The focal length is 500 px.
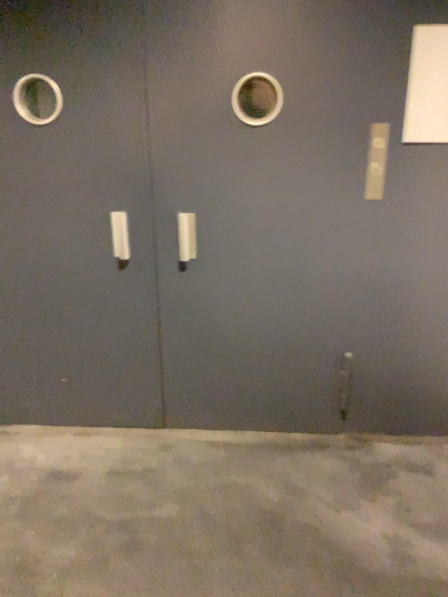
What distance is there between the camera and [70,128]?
2070 millimetres

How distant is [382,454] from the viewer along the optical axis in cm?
234

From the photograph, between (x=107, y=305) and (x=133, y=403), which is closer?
(x=107, y=305)

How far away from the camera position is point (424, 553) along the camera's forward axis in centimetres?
182

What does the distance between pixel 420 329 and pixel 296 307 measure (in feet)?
1.90

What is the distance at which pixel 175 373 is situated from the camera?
2.45m

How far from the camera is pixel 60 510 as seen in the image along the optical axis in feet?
6.58

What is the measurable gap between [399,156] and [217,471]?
1554 mm

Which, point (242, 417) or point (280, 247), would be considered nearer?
point (280, 247)

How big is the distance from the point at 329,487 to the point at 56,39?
2133 mm

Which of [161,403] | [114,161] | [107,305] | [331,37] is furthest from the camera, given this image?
[161,403]

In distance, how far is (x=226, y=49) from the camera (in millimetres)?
1935

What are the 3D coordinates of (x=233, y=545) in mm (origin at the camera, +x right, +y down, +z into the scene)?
(38, 933, 1841)

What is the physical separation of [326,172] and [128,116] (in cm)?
85

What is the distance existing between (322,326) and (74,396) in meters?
1.27

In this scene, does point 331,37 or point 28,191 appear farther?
point 28,191

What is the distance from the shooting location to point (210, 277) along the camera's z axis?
2268 millimetres

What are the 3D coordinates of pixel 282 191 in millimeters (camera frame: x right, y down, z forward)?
(251, -426, 2119)

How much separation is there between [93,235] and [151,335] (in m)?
0.54

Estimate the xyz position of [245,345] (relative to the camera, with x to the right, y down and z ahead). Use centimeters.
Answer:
(10, 25, 238)

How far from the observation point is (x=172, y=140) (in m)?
2.06

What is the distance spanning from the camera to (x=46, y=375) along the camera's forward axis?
8.16 ft

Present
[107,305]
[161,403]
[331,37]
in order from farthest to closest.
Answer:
[161,403], [107,305], [331,37]
